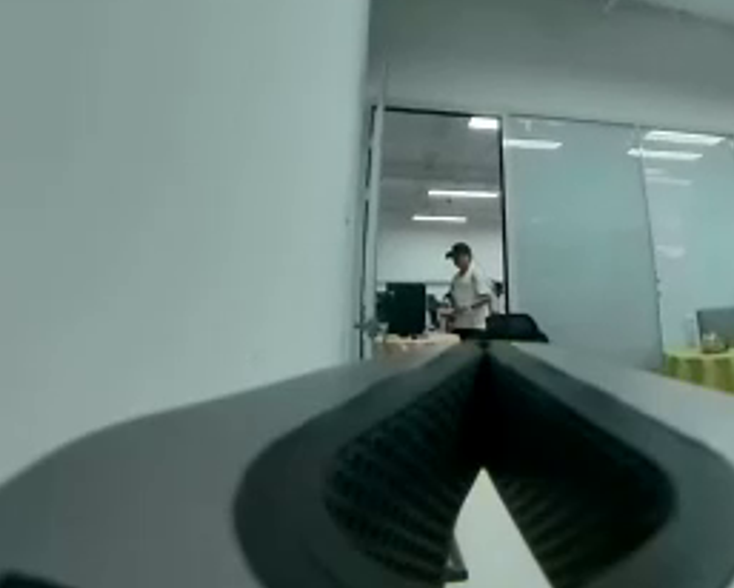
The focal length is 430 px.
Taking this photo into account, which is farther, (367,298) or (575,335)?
(575,335)

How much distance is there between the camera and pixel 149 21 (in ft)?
0.491

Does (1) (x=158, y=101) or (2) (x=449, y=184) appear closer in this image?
(1) (x=158, y=101)

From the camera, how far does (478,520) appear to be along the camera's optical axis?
70.3 centimetres

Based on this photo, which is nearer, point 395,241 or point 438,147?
point 438,147

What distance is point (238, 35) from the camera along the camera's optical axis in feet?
0.832

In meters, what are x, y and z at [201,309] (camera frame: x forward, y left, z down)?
(0.261, 0.095, 0.012)

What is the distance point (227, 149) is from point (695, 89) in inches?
132.70

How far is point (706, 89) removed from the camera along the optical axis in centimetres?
225.4

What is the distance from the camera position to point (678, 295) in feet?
7.805

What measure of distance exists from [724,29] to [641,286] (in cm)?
231.5

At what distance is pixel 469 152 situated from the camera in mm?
2542

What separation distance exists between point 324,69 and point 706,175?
295.8 cm

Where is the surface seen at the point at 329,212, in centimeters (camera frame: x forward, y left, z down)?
(98.4, 8.7, -17.9)

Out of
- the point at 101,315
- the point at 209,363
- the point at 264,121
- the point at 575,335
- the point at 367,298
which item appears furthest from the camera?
the point at 575,335

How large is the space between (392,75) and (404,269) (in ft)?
4.428

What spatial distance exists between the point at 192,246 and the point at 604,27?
10.079ft

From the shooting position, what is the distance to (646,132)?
229.1 cm

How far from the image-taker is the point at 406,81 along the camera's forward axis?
7.219 feet

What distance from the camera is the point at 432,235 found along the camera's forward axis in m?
3.013

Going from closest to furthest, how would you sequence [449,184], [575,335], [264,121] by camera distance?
[264,121]
[575,335]
[449,184]

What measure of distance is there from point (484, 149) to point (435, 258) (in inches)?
34.36

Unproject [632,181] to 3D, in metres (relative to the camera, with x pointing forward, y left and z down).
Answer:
(2.319, -1.659, -0.628)
